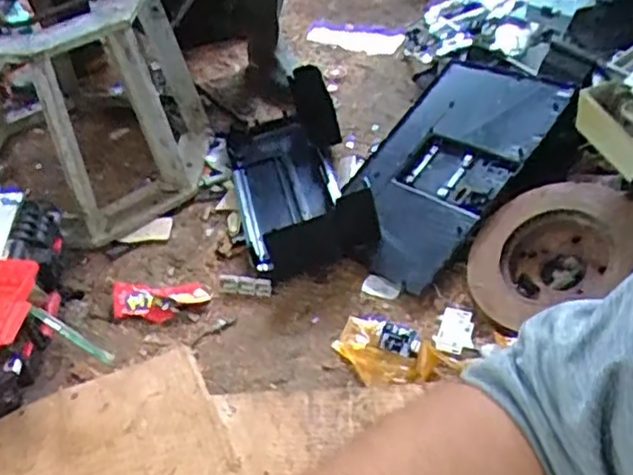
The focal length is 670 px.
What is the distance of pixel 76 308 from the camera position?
1.040 m

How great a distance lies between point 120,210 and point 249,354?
1.131ft

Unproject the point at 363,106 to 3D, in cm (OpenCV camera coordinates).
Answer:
(9.0, -25.1, 129.4)

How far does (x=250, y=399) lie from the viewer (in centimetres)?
88.0

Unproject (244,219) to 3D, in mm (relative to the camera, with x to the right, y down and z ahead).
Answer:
(-124, -32, 1142)

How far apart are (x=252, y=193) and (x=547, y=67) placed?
520mm

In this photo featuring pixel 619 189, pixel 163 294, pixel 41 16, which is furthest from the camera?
pixel 41 16

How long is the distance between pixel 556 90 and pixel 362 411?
1.869ft

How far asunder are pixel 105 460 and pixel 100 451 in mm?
15

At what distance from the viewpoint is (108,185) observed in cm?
117.4

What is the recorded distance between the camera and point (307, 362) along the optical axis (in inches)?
36.94

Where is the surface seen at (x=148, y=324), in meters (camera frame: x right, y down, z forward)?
(-0.262, 0.136, 1.034)

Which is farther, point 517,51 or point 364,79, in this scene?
point 364,79

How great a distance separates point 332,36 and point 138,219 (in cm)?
61.6

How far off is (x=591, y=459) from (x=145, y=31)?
1088 mm

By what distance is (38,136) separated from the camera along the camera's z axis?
4.287ft

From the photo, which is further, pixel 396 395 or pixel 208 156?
pixel 208 156

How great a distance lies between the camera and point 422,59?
50.93 inches

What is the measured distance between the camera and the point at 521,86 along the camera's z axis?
1082mm

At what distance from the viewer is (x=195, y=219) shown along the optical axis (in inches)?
45.86

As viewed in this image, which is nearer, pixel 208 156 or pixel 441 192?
pixel 441 192

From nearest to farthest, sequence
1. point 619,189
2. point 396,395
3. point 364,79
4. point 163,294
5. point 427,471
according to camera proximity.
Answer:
point 427,471
point 396,395
point 619,189
point 163,294
point 364,79

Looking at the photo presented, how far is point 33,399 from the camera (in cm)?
93.1
